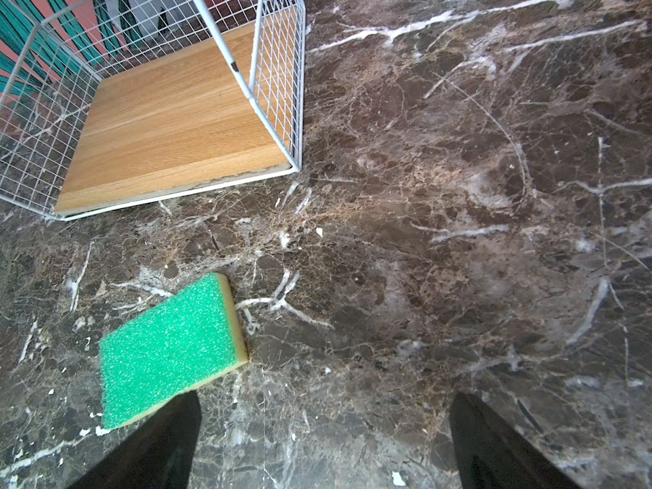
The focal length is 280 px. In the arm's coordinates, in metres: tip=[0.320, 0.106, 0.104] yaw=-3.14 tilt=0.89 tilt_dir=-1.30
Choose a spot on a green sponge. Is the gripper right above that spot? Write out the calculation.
Green sponge: at (180, 345)
Spot straight below the gripper: (365, 392)
Gap right in the image: about -0.134 m
Gap up in the image: about 0.029 m
Image right, in the arm's axes = (cos(yaw), sin(yaw)) = (cos(-3.14), sin(-3.14)) = (-1.000, -0.002)
Image up, in the arm's axes = (-sin(yaw), cos(yaw)) = (0.002, -1.000)
Move = gap right * image right + gap up * image up = -0.134 * (-1.000, -0.002) + 0.029 * (0.002, -1.000) = (0.134, -0.029) m
Target = tip + move = (0.320, 0.106) + (0.134, -0.029) = (0.454, 0.077) m
Distance to move = sqrt(0.134^2 + (-0.029)^2) = 0.137 m
Lined up (within 0.02 m)? 0.137 >= 0.02, so no
